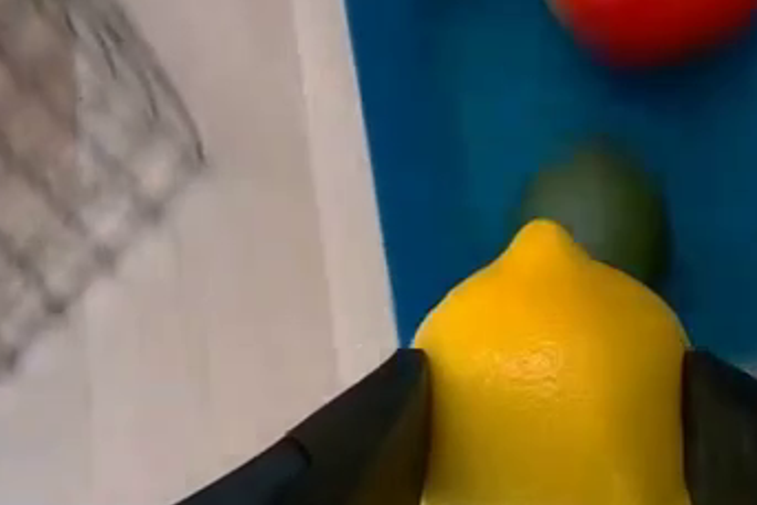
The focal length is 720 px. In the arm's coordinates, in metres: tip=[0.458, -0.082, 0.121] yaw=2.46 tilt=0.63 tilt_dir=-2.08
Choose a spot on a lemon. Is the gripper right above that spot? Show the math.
Lemon: pixel (550, 433)
Where the gripper would land: (540, 384)
Offset right in the picture ≈ 0.001 m
Offset up in the picture ≈ -0.008 m
Picture right, in the arm's axes = (cos(yaw), sin(yaw)) = (cos(2.46), sin(2.46)) = (-0.777, 0.630)
Picture up, in the arm's axes = (-sin(yaw), cos(yaw)) = (-0.630, -0.777)
Move = offset right × picture right + offset up × picture up = 0.001 × (-0.777, 0.630) + (-0.008) × (-0.630, -0.777) = (0.004, 0.007) m
Goal = tip + move = (0.458, -0.082) + (0.004, 0.007) = (0.462, -0.075) m
Distance to move = √(0.004² + 0.007²) = 0.008 m
Lined up (within 0.02 m)? 0.008 < 0.02, so yes
